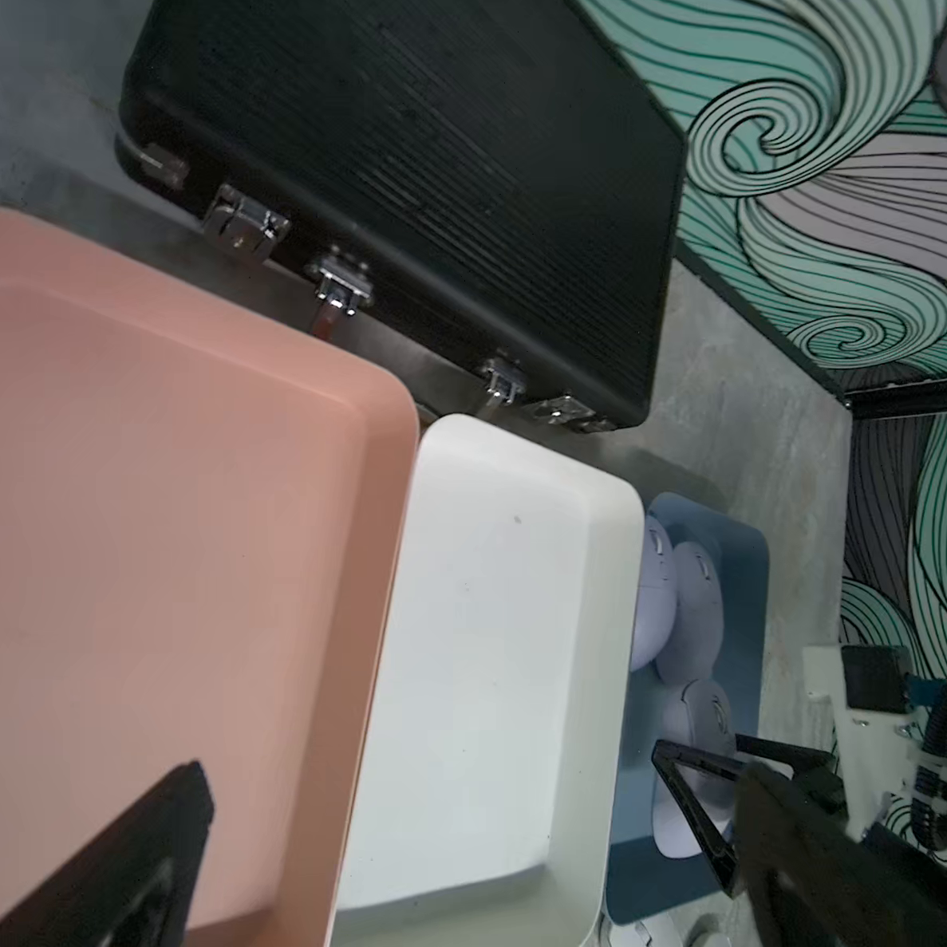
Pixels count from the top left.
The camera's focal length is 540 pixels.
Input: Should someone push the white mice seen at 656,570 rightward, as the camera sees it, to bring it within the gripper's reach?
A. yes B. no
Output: B. no
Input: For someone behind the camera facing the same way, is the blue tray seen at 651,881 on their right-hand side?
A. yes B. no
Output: A. yes
